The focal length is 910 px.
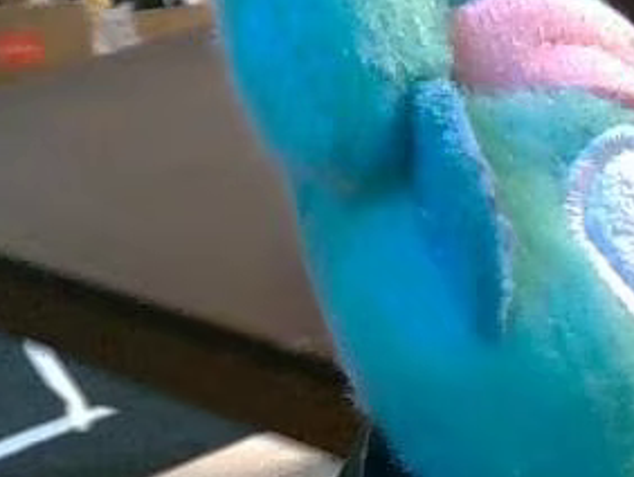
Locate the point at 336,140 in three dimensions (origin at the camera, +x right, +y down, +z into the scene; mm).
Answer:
(2, -7, 69)

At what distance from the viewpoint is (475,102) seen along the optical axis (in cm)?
7.0

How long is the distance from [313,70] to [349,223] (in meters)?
0.01

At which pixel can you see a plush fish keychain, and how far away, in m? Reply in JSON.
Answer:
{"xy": [464, 210], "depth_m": 0.064}

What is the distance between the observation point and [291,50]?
0.230 feet

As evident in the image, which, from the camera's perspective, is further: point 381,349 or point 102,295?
point 102,295

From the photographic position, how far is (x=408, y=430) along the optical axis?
0.07 metres

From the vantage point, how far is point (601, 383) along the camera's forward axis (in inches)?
2.45

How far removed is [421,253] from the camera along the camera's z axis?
66mm

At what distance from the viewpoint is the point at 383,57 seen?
0.227ft

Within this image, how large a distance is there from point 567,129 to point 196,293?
349 mm

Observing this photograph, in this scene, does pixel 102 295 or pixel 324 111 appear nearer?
pixel 324 111

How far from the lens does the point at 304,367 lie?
1.181 ft

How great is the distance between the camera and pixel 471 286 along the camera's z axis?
0.208 ft

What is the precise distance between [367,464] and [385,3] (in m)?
0.04

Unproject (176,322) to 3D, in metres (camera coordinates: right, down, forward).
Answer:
(-0.059, 0.036, 0.400)
